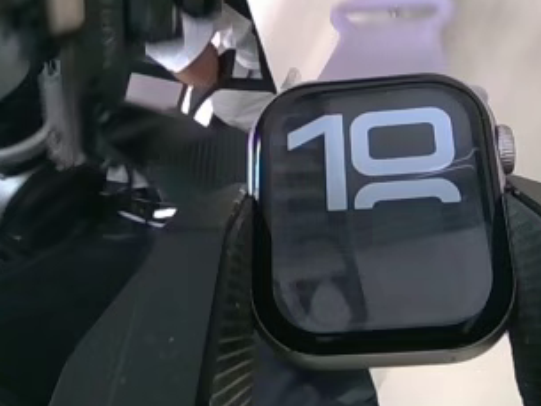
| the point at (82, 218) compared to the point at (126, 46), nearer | the point at (126, 46) |
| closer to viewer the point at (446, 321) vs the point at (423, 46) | the point at (446, 321) |
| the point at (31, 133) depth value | 0.314 m |
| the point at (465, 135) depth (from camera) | 0.098 m |
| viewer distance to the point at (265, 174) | 0.099 m |
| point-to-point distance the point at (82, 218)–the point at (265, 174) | 0.292 m |
